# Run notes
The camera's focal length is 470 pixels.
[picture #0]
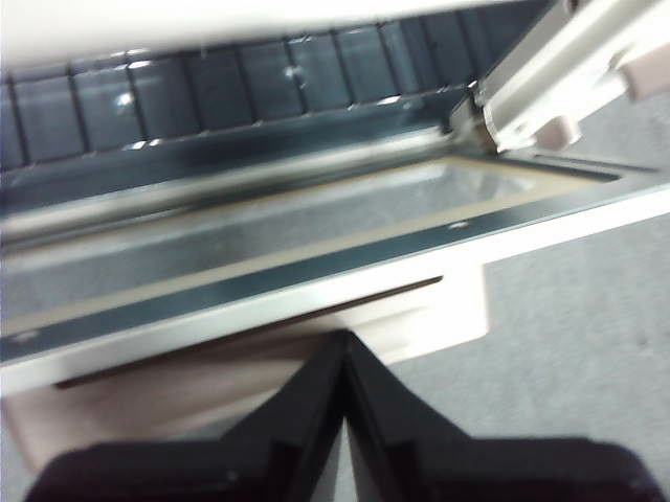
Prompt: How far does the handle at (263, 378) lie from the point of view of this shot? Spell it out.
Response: Fourteen centimetres

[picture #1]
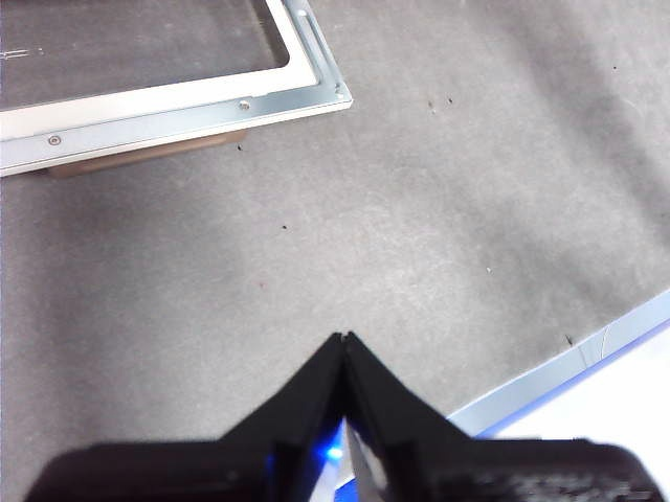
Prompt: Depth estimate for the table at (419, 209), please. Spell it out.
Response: Forty-two centimetres

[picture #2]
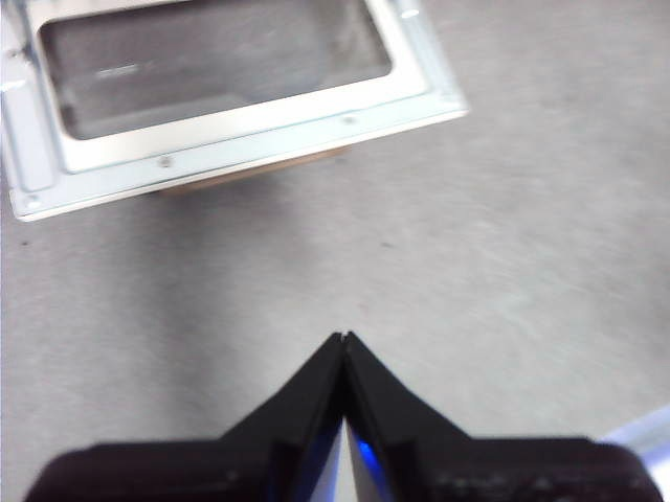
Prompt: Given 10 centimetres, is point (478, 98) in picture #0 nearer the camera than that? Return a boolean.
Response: False

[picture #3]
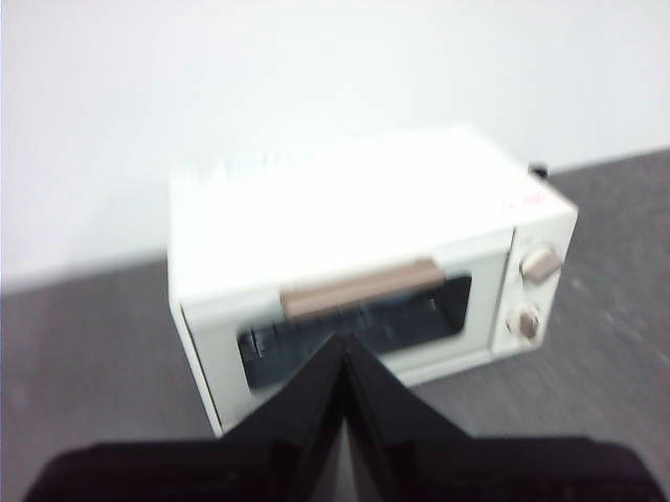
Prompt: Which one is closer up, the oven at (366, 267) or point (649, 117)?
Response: The oven at (366, 267)

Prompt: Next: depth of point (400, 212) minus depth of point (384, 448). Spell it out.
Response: Thirty-seven centimetres

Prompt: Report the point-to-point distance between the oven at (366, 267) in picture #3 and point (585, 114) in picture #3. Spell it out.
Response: Sixty-nine centimetres

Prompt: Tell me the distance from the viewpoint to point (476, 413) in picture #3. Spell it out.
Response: Fifty-one centimetres

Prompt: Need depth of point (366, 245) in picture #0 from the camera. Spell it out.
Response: Thirteen centimetres

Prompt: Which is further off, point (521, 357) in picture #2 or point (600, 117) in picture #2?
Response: Point (600, 117) in picture #2

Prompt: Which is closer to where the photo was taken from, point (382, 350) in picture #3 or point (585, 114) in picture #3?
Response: Point (382, 350) in picture #3

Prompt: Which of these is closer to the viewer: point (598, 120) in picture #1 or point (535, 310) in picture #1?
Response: Point (535, 310) in picture #1

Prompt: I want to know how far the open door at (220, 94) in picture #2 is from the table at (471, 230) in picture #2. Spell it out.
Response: Twenty-two centimetres

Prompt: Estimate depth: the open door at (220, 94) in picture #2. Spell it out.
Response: Thirty-six centimetres

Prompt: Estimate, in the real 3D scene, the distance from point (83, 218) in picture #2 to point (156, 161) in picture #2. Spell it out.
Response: Seven centimetres

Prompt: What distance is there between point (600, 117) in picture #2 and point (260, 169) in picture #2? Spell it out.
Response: Thirty centimetres

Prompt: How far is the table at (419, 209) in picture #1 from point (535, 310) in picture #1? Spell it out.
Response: Fourteen centimetres

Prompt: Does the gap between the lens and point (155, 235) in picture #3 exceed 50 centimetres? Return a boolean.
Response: True

